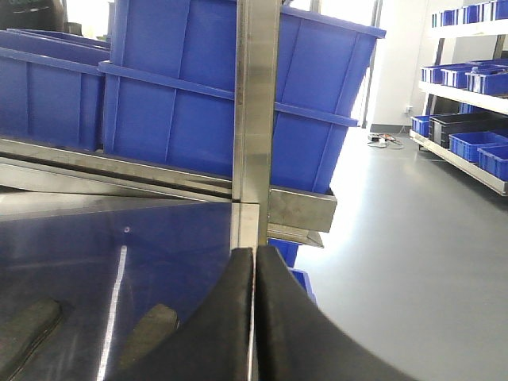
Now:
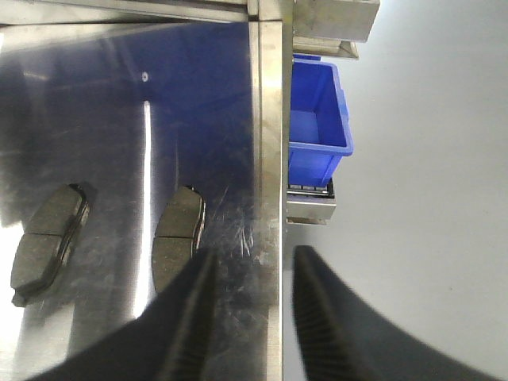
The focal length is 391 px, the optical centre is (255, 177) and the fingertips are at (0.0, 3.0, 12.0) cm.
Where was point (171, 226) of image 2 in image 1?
[144, 334]
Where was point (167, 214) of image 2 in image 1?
[142, 324]
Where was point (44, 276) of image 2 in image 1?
out of view
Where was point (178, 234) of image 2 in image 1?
[149, 341]
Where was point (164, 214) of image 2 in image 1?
[139, 324]
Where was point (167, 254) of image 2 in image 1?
[135, 357]
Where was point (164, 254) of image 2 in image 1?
[133, 357]
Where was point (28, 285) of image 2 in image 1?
out of view
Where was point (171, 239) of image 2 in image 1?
[141, 345]
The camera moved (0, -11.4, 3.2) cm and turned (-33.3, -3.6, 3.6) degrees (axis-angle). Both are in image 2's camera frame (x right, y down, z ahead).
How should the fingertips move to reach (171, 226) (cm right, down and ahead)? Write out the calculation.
In image 1: (144, 334)
Lens distortion: small
Without the rotation = (144, 334) rotated by (33.3, 3.6, -3.6) degrees = (179, 103)
Parallax in y = 103 − 226 = -123 px
Pixels from centre = 103 − 177 = -74 px
Depth = (focal length × move down − pixels from centre × move ahead) ÷ parallax = (391 × (-11.4) − (-74) × 3.2) ÷ (-123) = (-4457.4 − (-236.8)) ÷ (-123) = -4220.6 ÷ (-123) = 34.3 cm
Right of the camera = (x − centre x) × depth ÷ focal length = (171 − 255) × 34.3 ÷ 391 = -7.4 cm
Down from the camera = (y − centre y) × depth ÷ focal length = (226 − 177) × 34.3 ÷ 391 = 4.3 cm
From the fingertips = (right, down, depth) − fingertips = (-7.4, 4.3, 34.3) − (0.0, 3.0, 12.0) = (-7.4, 1.3, 22.3) cm
If I closed now, would that point be between the fingertips? no
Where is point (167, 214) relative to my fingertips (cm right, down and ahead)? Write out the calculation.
In image 1: (142, 324)
Lens distortion: small
Without the rotation = (142, 324) rotated by (33.3, 3.6, -3.6) degrees = (175, 94)
Parallax in y = 94 − 214 = -120 px
Pixels from centre = 94 − 177 = -83 px
Depth = (focal length × move down − pixels from centre × move ahead) ÷ parallax = (391 × (-11.4) − (-83) × 3.2) ÷ (-120) = (-4457.4 − (-265.6)) ÷ (-120) = -4191.8 ÷ (-120) = 34.9 cm
Right of the camera = (x − centre x) × depth ÷ focal length = (167 − 255) × 34.9 ÷ 391 = -7.9 cm
Down from the camera = (y − centre y) × depth ÷ focal length = (214 − 177) × 34.9 ÷ 391 = 3.3 cm
From the fingertips = (right, down, depth) − fingertips = (-7.9, 3.3, 34.9) − (0.0, 3.0, 12.0) = (-7.9, 0.3, 22.9) cm
If I closed now, would that point be between the fingertips? no
